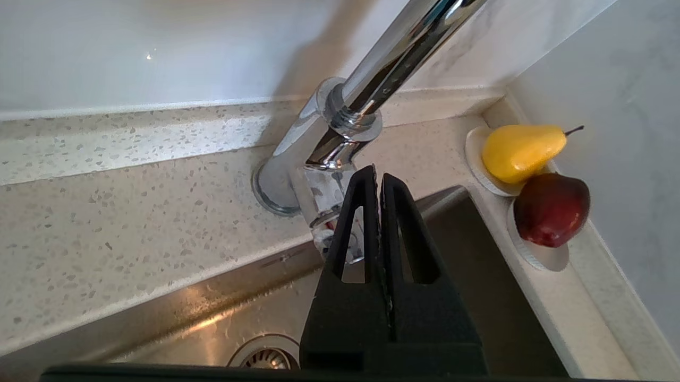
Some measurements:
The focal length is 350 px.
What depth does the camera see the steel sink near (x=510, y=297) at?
17.4 inches

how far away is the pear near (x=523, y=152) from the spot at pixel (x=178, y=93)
15.3 inches

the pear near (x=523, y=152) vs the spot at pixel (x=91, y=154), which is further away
The pear near (x=523, y=152)

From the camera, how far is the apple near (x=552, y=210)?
15.8 inches

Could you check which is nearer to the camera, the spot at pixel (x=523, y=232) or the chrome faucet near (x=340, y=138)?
The chrome faucet near (x=340, y=138)

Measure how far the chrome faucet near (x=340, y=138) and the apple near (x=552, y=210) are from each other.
12.3 inches

